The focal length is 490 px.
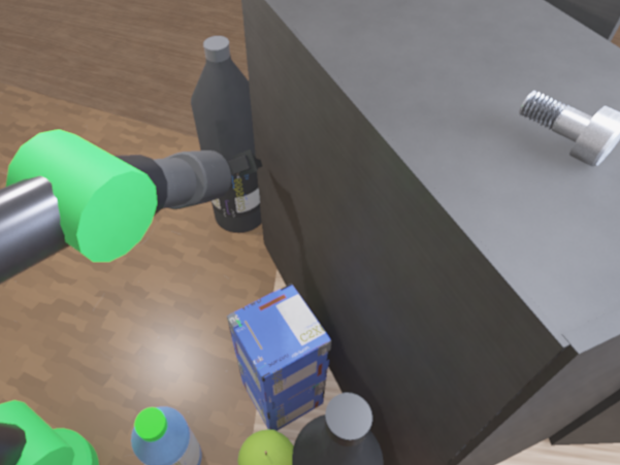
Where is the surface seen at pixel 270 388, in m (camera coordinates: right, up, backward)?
(-0.040, -0.155, -0.485)

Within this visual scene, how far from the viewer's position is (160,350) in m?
0.667

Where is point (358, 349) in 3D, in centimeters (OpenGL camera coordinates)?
(4.8, -11.9, -50.7)

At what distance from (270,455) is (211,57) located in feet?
1.499

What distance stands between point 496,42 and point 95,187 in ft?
0.999

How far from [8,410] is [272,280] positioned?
1.248 feet

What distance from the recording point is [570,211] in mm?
276

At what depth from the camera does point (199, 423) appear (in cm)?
60.9

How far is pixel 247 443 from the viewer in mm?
545

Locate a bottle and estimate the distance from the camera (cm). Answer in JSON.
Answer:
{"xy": [227, 132], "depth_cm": 62.8}

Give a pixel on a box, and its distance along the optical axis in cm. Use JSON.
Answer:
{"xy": [281, 356], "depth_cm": 47.0}

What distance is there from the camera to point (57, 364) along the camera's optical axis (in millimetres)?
648

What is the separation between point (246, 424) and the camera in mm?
610

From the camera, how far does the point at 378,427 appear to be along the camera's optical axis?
1.766ft

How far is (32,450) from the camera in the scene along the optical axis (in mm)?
449
